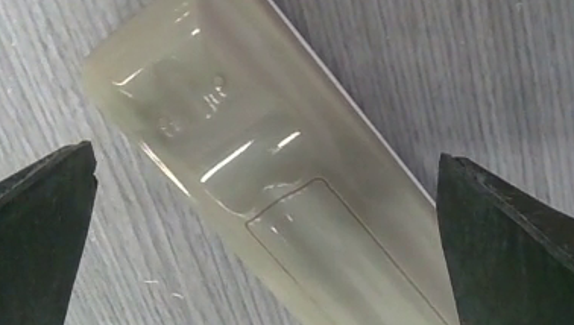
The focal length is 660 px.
Seen from the camera, of the surface at (498, 249) and the surface at (404, 186) the further one is the surface at (404, 186).
From the lens, the surface at (128, 146) is about 18.3 centimetres away.
The distance between the lens and the surface at (69, 32) is 16.8 centimetres.
From the lens, the surface at (327, 102) is about 14.7 centimetres away.
The z-distance from the camera to the surface at (395, 214) is 15.9 centimetres.
